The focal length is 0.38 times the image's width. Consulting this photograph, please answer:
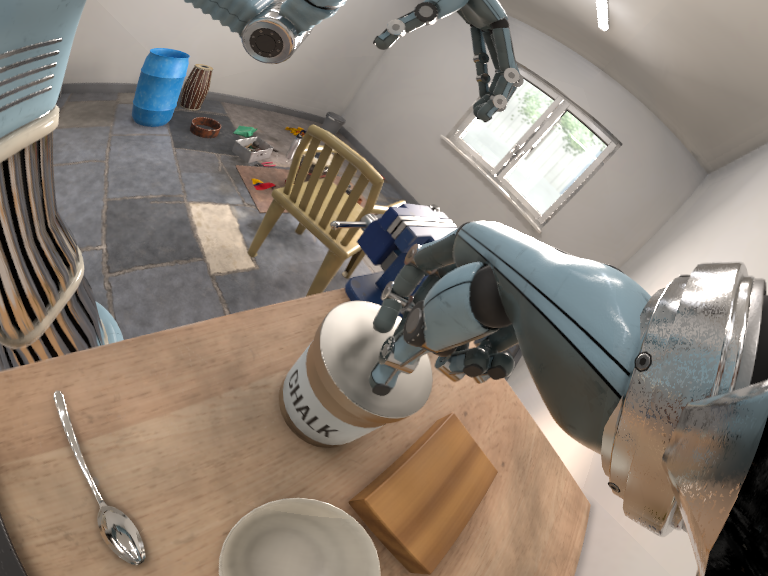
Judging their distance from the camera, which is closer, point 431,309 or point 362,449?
point 431,309

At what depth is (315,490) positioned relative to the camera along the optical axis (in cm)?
20.5

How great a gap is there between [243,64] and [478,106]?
3394mm

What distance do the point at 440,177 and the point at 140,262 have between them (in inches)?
114.03

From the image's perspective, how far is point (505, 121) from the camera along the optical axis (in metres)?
3.972

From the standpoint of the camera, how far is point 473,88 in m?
2.594

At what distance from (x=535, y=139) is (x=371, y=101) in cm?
221.2

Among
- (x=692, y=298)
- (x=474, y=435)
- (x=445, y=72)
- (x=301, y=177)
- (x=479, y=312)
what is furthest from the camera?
(x=445, y=72)

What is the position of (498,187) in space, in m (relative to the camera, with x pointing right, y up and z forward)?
(1.126, 0.988, 2.640)

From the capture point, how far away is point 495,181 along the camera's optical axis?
2.779 meters

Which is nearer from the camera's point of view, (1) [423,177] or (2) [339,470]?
(2) [339,470]

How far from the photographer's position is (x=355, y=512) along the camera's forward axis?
20.8 centimetres

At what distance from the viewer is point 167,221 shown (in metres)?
1.261

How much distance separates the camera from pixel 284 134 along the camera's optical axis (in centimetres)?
276.3

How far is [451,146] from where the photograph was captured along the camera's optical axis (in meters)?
2.852

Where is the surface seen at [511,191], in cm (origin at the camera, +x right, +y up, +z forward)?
(128.4, 97.2, 267.7)

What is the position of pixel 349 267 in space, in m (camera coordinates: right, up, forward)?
(-0.217, 0.129, 1.847)

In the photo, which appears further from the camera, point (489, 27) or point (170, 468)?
point (489, 27)

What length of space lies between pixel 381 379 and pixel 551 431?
38.61 inches

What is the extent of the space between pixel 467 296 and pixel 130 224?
1687 mm

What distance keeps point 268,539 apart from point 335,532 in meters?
0.053

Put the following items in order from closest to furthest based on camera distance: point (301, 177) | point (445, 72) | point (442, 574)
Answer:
1. point (442, 574)
2. point (301, 177)
3. point (445, 72)

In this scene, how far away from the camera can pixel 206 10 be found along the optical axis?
0.778 ft
